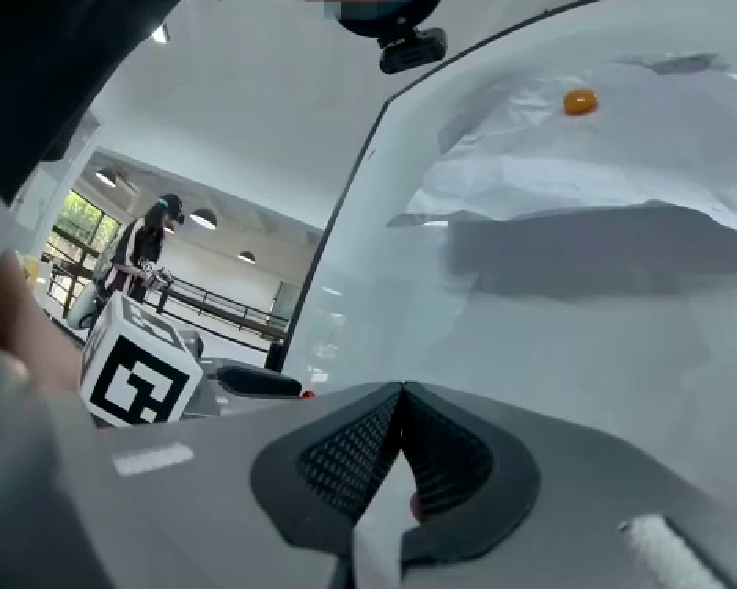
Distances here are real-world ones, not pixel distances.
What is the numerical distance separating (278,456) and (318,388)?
22.4cm

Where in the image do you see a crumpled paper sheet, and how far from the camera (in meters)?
(605, 165), 0.091 meters

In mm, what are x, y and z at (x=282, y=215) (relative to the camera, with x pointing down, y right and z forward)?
(-938, -1080, 2780)

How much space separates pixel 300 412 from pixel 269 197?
3.111 meters

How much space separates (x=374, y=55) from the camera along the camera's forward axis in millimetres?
1621

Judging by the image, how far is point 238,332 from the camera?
12.726ft

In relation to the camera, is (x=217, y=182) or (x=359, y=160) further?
(x=217, y=182)

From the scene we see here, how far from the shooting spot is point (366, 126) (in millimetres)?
2402

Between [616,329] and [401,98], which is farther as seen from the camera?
[401,98]

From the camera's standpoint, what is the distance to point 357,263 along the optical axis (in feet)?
0.951

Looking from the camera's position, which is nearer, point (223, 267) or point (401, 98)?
point (401, 98)

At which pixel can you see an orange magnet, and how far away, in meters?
[579, 101], 0.108 meters

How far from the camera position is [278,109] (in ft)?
7.500

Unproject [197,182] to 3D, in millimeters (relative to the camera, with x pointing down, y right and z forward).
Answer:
(-1298, -2175, 2491)

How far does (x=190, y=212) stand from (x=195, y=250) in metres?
0.728

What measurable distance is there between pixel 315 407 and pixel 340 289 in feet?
0.725

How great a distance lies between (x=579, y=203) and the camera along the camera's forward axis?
3.25 inches

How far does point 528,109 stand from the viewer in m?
0.147

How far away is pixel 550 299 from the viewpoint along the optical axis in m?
0.114
